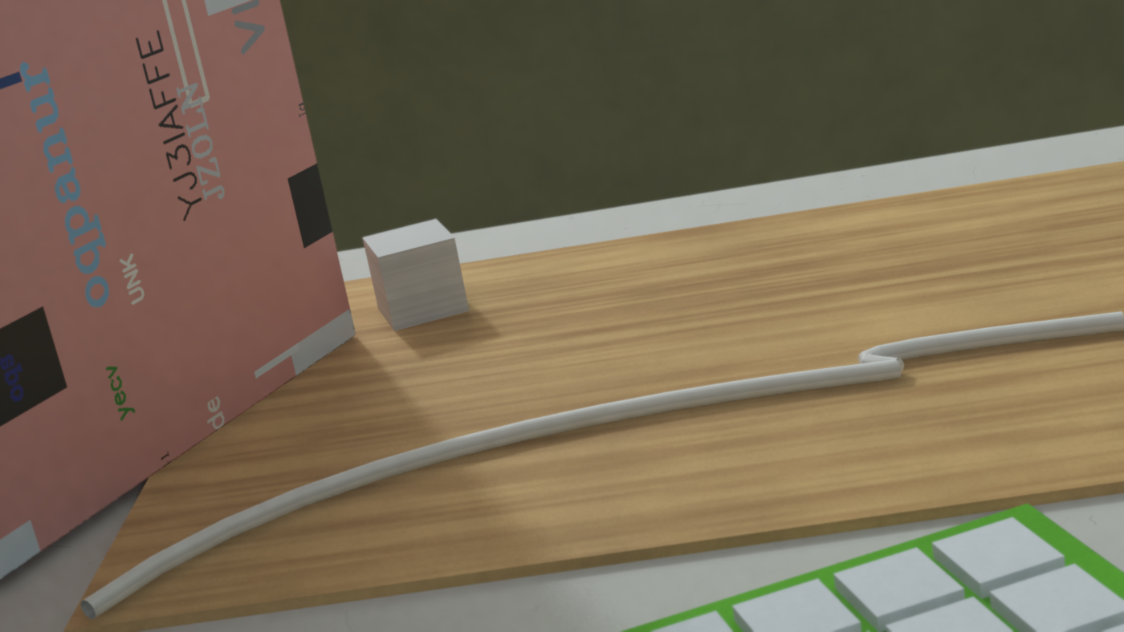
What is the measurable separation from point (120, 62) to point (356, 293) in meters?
0.14

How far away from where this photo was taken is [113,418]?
0.39 metres

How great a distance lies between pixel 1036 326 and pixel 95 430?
0.23 meters

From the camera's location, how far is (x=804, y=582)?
282 millimetres

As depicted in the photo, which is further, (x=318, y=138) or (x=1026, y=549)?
(x=318, y=138)

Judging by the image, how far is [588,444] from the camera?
37.6 cm

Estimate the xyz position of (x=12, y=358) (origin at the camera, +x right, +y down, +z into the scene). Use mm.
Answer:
(-123, 9, 361)

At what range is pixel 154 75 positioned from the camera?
39.6 centimetres

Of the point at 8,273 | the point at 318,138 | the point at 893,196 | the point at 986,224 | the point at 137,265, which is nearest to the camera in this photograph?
the point at 8,273

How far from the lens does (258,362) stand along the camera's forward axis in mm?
433

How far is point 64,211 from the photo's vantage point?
0.37 meters

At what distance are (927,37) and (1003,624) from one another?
671 mm

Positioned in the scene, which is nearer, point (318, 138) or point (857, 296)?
point (857, 296)

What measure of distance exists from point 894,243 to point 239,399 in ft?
0.63

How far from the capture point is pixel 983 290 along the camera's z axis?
1.389 feet

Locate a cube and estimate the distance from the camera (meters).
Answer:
[416, 274], 0.466 meters

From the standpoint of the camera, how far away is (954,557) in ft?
0.91

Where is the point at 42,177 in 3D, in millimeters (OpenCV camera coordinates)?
(-118, -32, 367)
